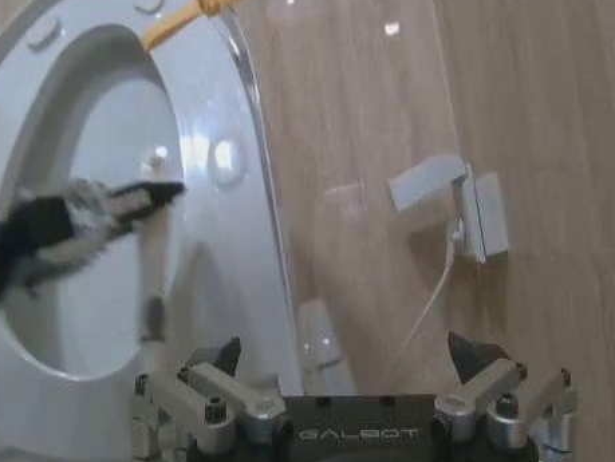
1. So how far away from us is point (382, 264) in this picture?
about 705 millimetres
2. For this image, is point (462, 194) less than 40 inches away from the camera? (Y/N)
Y
